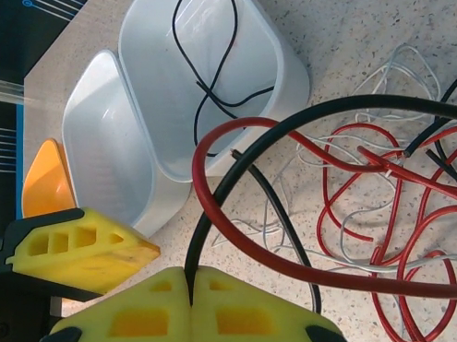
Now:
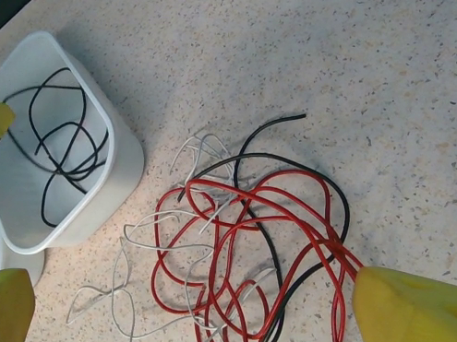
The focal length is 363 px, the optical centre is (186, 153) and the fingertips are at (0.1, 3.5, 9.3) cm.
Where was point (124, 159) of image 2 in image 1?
[291, 89]
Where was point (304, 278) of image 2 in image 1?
out of view
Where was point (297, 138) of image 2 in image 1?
out of view
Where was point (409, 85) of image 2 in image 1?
out of view
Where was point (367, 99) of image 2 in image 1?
out of view
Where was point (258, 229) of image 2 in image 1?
out of view
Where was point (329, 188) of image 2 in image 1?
out of view
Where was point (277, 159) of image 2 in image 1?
out of view
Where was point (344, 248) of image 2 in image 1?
out of view
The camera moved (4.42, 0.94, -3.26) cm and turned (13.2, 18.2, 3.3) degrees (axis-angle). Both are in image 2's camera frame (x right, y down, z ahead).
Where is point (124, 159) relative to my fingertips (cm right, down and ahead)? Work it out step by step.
Same point in image 1: (291, 89)
Lens distortion: small
Corrected for the turn = (291, 89) rotated by (-13.2, -18.2, -3.3) degrees = (171, 172)
Disparity in x = 171 − 124 = 47 px
Pixels from centre = 171 − 186 = -15 px
Depth = (focal length × move right − pixels from centre × move ahead) / disparity = (363 × 4.42 − (-15) × (-3.26)) / 47 = (1604.46 − 48.9) / 47 = 1555.56 / 47 = 33.1 cm
Right of the camera = (x − centre x) × depth / focal length = (124 − 186) × 33.1 / 363 = -5.7 cm
Down from the camera = (y − centre y) × depth / focal length = (159 − 153) × 33.1 / 363 = 0.5 cm
From the fingertips = (right, down, depth) − fingertips = (-5.7, 0.5, 33.1) − (0.1, 3.5, 9.3) = (-5.8, -3.0, 23.8) cm
Between the fingers? no
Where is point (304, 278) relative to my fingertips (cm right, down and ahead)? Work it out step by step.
Same point in image 1: out of view, so can't triangulate
Estimated depth ≈ 25.5 cm
Right of the camera = (x − centre x) × depth / focal length = (304 − 186) × 25.5 / 363 = 8.3 cm
Down from the camera = (y − centre y) × depth / focal length = (278 − 153) × 25.5 / 363 = 8.8 cm
From the fingertips = (right, down, depth) − fingertips = (8.3, 8.8, 25.5) − (0.1, 3.5, 9.3) = (8.2, 5.3, 16.2) cm
Between the fingers? no
